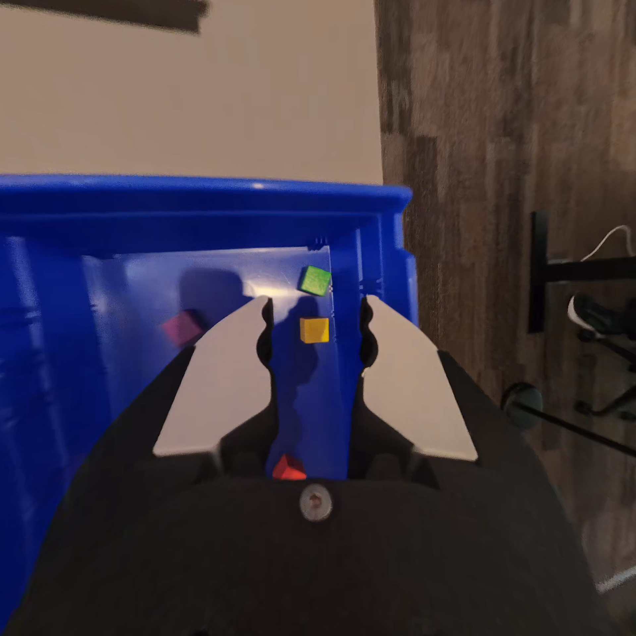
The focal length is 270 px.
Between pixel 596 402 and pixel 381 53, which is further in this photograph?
pixel 596 402

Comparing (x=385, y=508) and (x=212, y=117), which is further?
(x=212, y=117)

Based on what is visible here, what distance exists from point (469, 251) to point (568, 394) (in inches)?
38.58

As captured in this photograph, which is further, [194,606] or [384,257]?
[384,257]

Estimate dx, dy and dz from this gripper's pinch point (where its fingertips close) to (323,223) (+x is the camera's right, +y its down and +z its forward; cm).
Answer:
(0.4, -5.2, 2.9)

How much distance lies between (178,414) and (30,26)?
0.908 ft

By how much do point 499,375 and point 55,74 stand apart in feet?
5.123

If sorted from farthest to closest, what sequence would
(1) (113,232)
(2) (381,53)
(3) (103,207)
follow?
1. (2) (381,53)
2. (1) (113,232)
3. (3) (103,207)

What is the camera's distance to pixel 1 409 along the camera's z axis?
0.406 feet

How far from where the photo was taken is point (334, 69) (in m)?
0.223

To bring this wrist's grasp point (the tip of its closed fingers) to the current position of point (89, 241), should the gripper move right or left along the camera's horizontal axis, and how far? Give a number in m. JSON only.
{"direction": "left", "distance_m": 0.139}

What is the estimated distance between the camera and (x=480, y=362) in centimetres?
122.9

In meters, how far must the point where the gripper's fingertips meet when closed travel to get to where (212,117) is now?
0.175

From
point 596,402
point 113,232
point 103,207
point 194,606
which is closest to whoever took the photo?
point 194,606

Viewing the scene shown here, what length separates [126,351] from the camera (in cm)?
20.1

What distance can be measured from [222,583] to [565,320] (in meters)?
1.816

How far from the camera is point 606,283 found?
139.6 centimetres

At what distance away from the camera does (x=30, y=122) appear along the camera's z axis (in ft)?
0.575

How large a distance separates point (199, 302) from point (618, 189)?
2096 millimetres

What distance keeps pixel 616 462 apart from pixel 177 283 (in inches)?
96.84

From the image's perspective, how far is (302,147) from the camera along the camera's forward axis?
223mm

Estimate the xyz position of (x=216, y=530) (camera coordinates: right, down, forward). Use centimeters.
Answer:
(-1.7, 3.6, 4.5)

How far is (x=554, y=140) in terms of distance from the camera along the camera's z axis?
1.228 m

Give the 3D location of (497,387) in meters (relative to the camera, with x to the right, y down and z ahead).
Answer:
(0.850, 0.330, 1.267)

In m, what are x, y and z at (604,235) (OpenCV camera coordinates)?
(1.467, -0.424, 1.367)

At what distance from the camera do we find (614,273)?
961mm

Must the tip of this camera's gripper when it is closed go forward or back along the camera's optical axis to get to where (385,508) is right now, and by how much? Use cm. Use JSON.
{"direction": "back", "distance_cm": 9.5}
